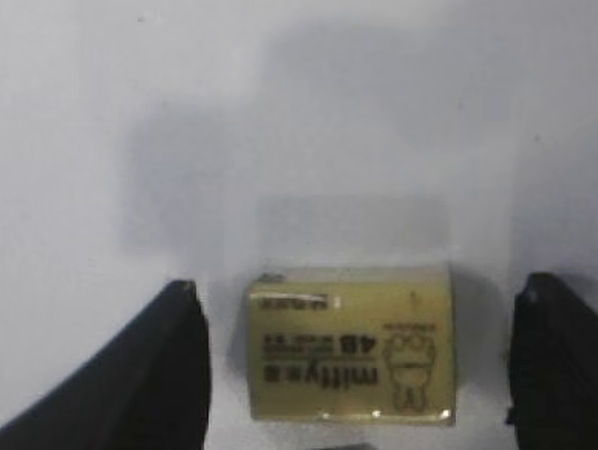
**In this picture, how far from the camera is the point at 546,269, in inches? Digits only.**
4.7

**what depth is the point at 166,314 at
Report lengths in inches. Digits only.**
4.1

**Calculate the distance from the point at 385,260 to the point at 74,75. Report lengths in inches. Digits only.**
2.4

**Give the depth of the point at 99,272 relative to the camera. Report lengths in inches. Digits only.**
5.4

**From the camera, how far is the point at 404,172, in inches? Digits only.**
4.8

